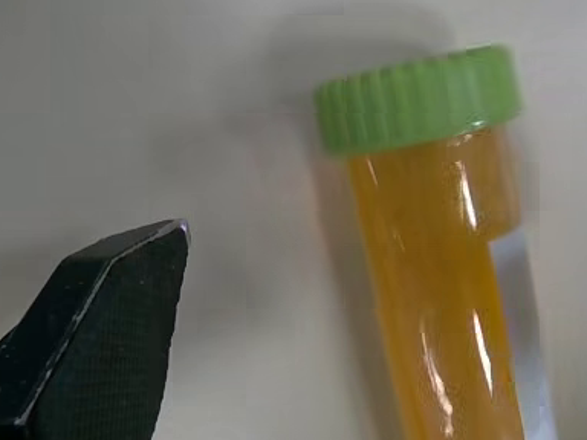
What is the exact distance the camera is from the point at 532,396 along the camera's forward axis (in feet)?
0.34

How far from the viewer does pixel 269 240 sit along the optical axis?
0.12m

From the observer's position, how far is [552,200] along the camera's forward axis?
11.2 cm

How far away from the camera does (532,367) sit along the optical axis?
4.21 inches

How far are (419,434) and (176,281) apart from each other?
49 millimetres

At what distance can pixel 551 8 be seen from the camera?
108 mm

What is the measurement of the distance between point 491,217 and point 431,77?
0.03 metres

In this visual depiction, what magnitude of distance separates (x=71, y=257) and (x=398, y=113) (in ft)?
0.17

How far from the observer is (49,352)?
6.4cm

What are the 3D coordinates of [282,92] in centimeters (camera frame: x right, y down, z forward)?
(-0.2, -2.4, 11.5)

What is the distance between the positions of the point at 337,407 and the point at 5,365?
2.86 inches

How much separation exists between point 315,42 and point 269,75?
0.01m

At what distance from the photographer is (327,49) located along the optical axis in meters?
0.11

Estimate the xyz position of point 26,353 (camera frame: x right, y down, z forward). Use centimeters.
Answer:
(-2.7, 1.4, 6.4)

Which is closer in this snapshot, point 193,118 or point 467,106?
point 467,106

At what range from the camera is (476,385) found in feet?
0.32

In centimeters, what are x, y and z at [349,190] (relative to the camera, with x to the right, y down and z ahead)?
(1.1, -0.6, 11.7)

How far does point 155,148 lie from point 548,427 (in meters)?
0.09

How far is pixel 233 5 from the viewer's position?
113 mm

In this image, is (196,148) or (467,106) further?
(196,148)
